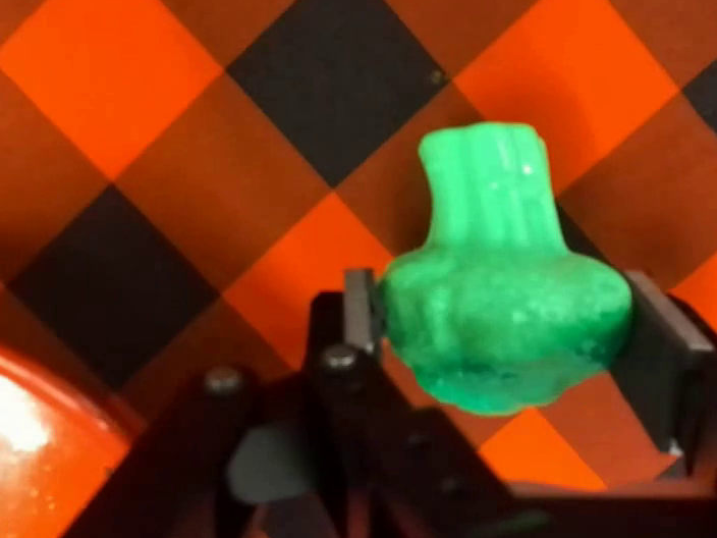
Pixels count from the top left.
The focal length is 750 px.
Check: the surface at (12, 148) nearer than 10 cm to camera? (Y/N)
Answer: N
Between the surface at (573, 516) and the green toy at (493, 201), which is at greater depth? Tell me briefly.
Answer: It would be the green toy at (493, 201).
closer one? the surface at (666, 313) / the surface at (330, 284)
Tell me briefly.
Answer: The surface at (666, 313), I think.
How far off is the surface at (229, 471) from whoever took this picture? Tell me briefly.
Answer: Roughly 10 cm from the viewpoint.
